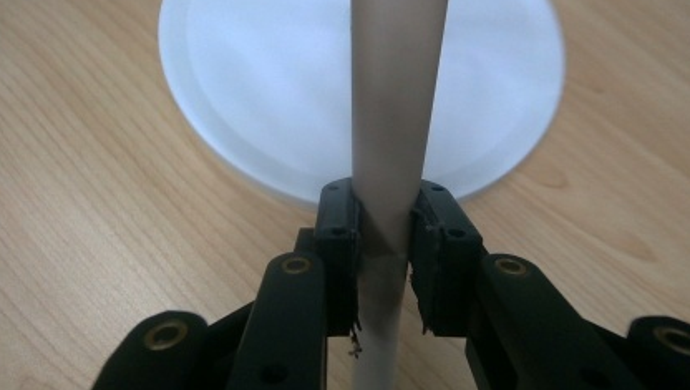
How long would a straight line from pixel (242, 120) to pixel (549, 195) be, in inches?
Estimated: 5.9in.
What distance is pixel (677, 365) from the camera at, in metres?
Its depth is about 0.052m.
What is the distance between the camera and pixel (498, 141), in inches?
Around 6.7in.
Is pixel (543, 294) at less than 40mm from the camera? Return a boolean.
False
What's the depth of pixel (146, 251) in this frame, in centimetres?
Maybe 15.1cm.
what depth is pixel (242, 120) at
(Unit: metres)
Looks like 0.164m.
